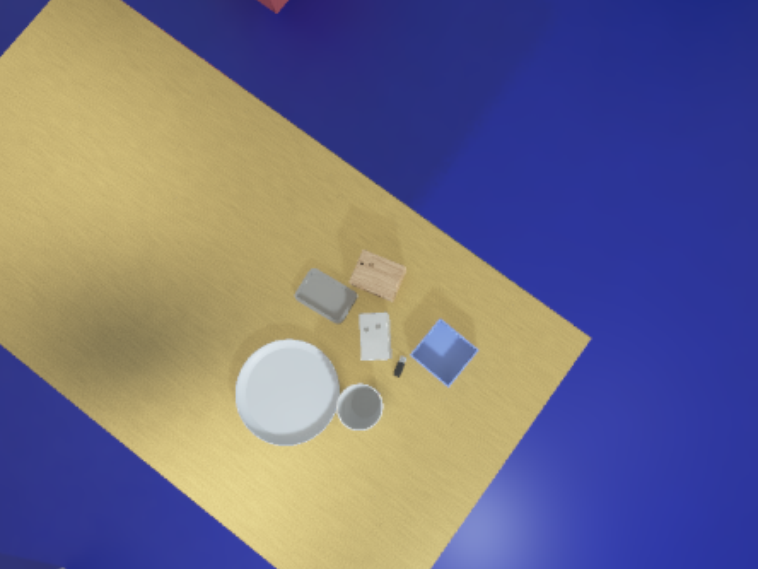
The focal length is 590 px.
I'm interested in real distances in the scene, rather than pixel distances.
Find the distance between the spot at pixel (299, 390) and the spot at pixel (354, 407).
11.2 cm
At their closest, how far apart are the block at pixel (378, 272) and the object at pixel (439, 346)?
9.4 cm
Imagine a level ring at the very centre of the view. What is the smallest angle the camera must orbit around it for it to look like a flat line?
81°
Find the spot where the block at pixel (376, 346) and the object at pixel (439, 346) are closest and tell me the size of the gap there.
3.7 cm
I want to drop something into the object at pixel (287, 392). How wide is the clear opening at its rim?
19.9 cm
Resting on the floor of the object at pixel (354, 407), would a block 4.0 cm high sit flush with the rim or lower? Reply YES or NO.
YES
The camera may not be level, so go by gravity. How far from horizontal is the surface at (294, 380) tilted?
0°
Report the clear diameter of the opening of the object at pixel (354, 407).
8.0 cm
